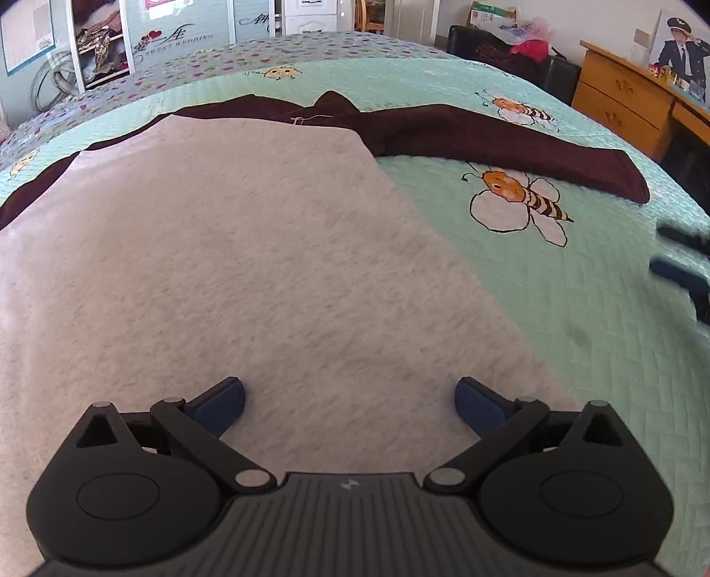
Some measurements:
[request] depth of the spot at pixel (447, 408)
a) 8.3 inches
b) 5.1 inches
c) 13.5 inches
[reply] b
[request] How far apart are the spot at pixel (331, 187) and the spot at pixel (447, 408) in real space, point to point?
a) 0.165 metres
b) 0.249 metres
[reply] a
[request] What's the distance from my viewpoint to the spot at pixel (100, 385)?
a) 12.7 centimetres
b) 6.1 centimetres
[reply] a
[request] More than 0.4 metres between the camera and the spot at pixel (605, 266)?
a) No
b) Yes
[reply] a
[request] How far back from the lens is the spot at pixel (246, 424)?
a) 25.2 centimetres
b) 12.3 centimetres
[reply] b
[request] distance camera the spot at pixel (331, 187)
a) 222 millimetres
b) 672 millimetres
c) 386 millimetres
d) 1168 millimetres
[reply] a
